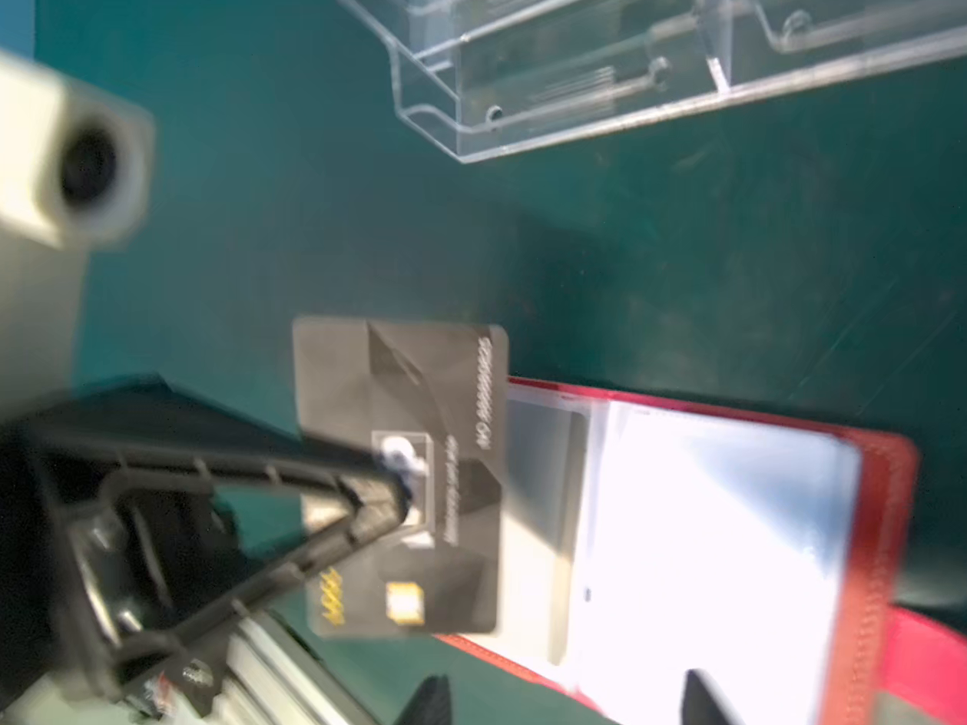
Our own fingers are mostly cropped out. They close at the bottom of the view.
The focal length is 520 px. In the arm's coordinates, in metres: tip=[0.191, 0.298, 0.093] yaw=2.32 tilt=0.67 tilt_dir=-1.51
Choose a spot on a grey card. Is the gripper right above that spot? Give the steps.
Grey card: pixel (399, 388)
Spot straight below the gripper: (673, 590)
Error right in the image ≈ -0.054 m
Error up in the image ≈ 0.057 m
Image right, in the arm's axes = (cos(yaw), sin(yaw)) = (cos(2.32), sin(2.32)) = (-0.681, 0.732)
Image up, in the arm's axes = (-sin(yaw), cos(yaw)) = (-0.732, -0.681)
Move = error right * image right + error up * image up = -0.054 * (-0.681, 0.732) + 0.057 * (-0.732, -0.681) = (-0.005, -0.078) m
Goal = tip + move = (0.191, 0.298) + (-0.005, -0.078) = (0.186, 0.220) m
Distance to move = sqrt((-0.005)^2 + (-0.078)^2) = 0.078 m
Lined up (within 0.02 m)? 0.078 >= 0.02, so no
